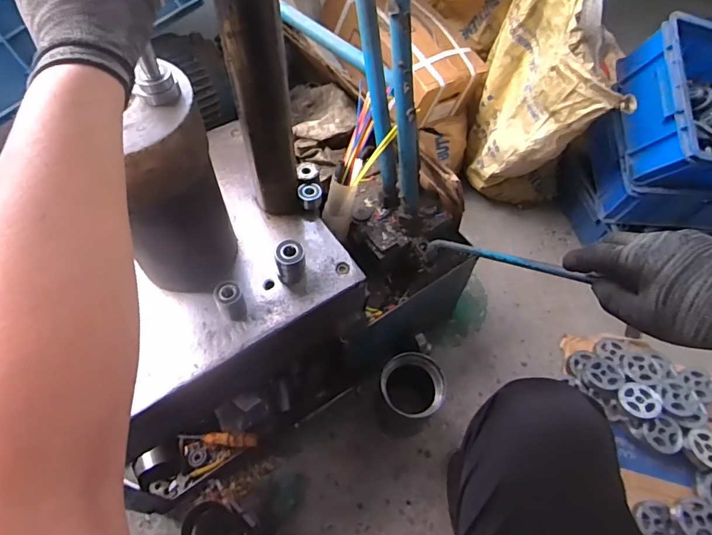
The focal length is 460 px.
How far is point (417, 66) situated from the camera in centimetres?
105.9

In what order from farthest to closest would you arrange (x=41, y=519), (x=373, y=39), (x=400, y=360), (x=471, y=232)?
(x=471, y=232), (x=400, y=360), (x=373, y=39), (x=41, y=519)

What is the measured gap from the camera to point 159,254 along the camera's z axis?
547 millimetres

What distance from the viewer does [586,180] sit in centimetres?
119.1

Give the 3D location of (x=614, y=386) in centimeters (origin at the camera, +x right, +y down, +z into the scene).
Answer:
(54.9, 25.3, 98.3)

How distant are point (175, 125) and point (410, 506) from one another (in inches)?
31.87

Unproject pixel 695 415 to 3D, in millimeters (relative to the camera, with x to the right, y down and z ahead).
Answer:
(709, 310, 965)

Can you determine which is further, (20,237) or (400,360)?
(400,360)

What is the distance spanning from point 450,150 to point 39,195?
1090 millimetres

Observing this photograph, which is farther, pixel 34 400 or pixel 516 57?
pixel 516 57

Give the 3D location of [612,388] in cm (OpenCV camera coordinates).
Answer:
(54.4, 25.7, 97.8)

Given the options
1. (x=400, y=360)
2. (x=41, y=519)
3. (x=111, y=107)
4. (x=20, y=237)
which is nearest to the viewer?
(x=41, y=519)

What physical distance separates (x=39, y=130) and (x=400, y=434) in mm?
882

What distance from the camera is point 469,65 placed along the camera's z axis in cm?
110.7

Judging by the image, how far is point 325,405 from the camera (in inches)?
38.82

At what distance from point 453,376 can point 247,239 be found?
58.9cm

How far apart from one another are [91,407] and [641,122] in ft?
3.591

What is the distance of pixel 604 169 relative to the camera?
1108 mm

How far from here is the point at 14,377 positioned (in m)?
0.196

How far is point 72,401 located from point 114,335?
41 millimetres

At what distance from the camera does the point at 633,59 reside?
3.290ft

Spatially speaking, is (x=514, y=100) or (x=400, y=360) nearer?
(x=400, y=360)

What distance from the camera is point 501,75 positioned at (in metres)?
1.064
